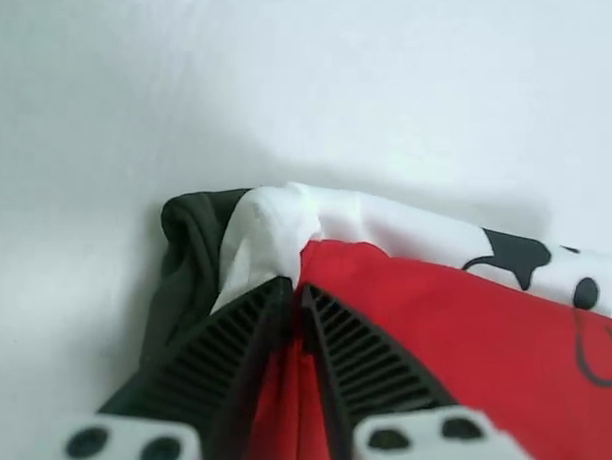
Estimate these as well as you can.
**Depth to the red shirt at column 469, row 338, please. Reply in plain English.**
The red shirt at column 469, row 338 sits about 0.136 m away.

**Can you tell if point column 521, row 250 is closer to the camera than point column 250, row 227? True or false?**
false

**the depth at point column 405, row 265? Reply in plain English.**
Somewhere near 0.142 m.

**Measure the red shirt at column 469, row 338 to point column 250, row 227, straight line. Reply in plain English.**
That's roughly 0.074 m.

